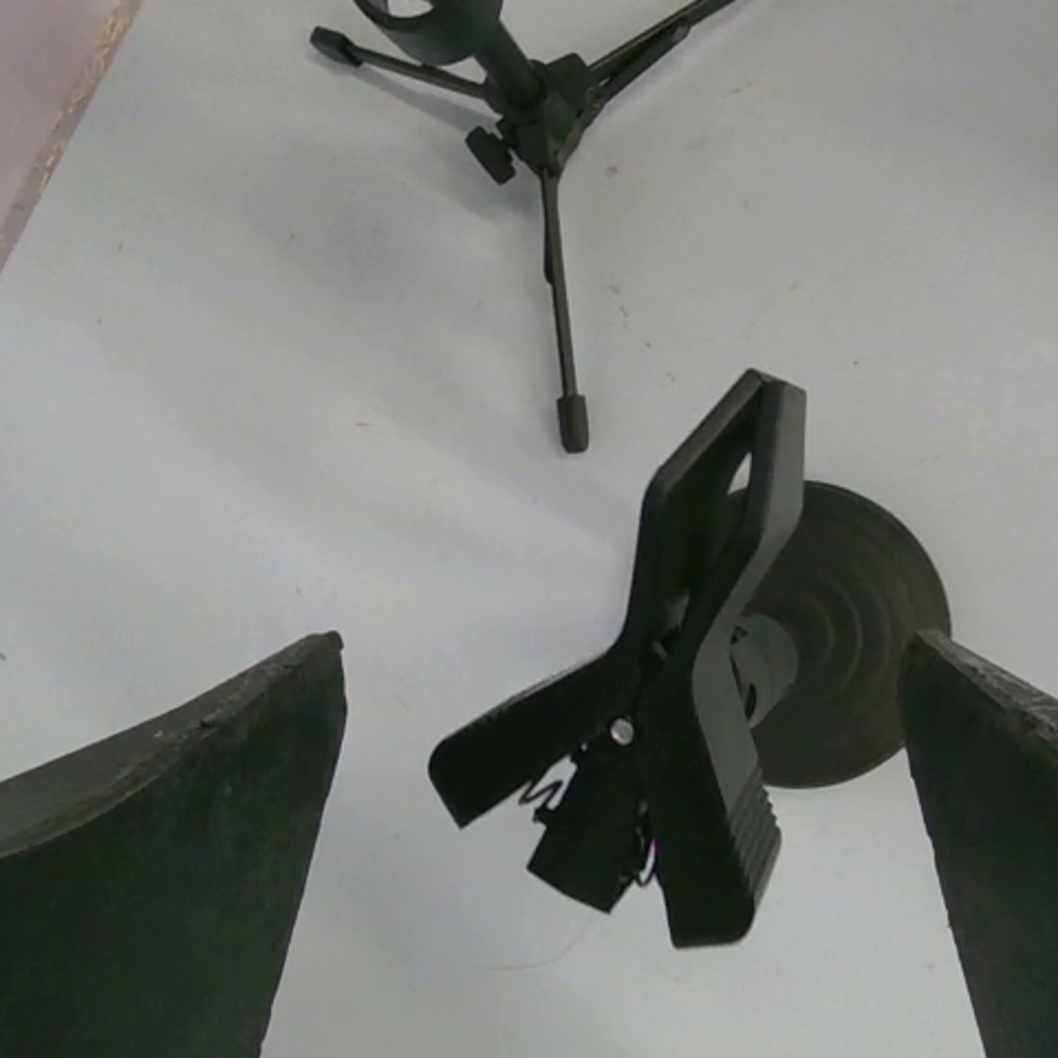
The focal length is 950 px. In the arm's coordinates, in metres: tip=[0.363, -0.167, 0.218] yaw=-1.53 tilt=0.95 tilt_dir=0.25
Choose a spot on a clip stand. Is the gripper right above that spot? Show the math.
Clip stand: at (660, 706)
Where the gripper would land: (620, 651)
Gap right in the image ~ 0.011 m
Gap up in the image ~ -0.005 m
Image right, in the arm's axes = (cos(yaw), sin(yaw)) = (cos(-1.53), sin(-1.53)) = (0.041, -0.999)
Image up, in the arm's axes = (-sin(yaw), cos(yaw)) = (0.999, 0.041)
Move = gap right * image right + gap up * image up = 0.011 * (0.041, -0.999) + (-0.005) * (0.999, 0.041) = (-0.005, -0.011) m
Target = tip + move = (0.363, -0.167) + (-0.005, -0.011) = (0.358, -0.178) m
Length of the move = sqrt((-0.005)**2 + (-0.011)**2) = 0.012 m
Lined up (within 0.02 m)? 0.012 < 0.02, so yes
